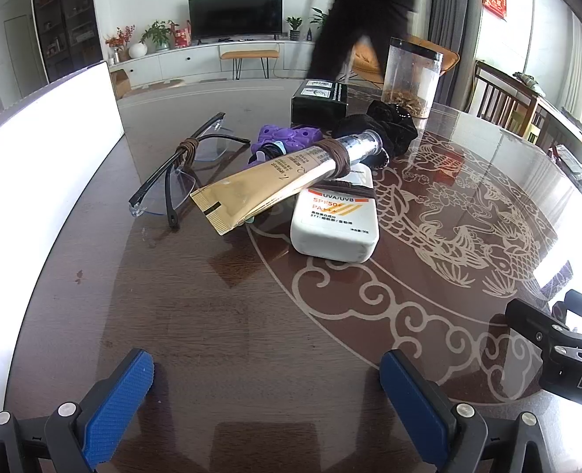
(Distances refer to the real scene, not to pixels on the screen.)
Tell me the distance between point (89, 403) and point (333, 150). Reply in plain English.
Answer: Close to 0.175 m.
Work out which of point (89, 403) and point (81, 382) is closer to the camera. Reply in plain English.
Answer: point (89, 403)
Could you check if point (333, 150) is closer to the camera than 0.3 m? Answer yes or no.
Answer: yes
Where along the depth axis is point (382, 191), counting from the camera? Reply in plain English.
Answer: 0.203 m or so.
